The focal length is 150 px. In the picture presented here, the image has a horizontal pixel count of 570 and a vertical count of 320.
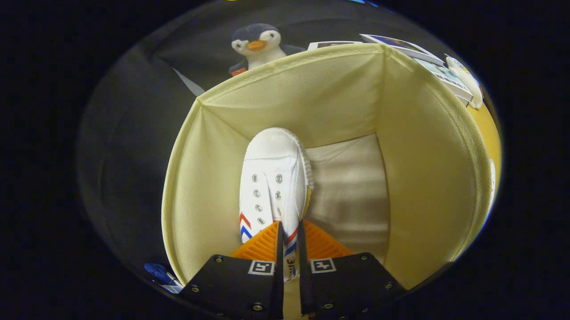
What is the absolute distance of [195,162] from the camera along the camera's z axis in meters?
0.120

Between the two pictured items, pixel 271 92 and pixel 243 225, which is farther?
pixel 243 225

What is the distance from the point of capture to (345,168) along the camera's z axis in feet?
0.697

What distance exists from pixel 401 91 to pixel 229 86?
0.153 metres

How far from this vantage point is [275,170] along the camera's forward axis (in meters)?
0.137

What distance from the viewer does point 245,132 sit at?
0.188 m

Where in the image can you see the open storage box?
(423,178)

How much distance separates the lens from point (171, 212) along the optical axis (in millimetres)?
85

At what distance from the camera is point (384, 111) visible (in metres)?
0.129

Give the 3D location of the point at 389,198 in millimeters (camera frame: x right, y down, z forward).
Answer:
(146, 55, 172)

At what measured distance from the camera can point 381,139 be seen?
0.565 ft

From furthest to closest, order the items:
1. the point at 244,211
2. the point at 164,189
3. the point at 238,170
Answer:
the point at 238,170, the point at 244,211, the point at 164,189

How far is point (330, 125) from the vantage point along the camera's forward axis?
0.177 metres

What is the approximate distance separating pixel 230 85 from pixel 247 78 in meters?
0.020

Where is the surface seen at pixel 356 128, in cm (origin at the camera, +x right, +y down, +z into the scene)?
(9.4, -6.0, 18.3)

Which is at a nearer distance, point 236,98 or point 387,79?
point 387,79

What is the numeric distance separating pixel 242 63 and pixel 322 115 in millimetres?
287

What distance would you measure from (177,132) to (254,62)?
2.002 feet
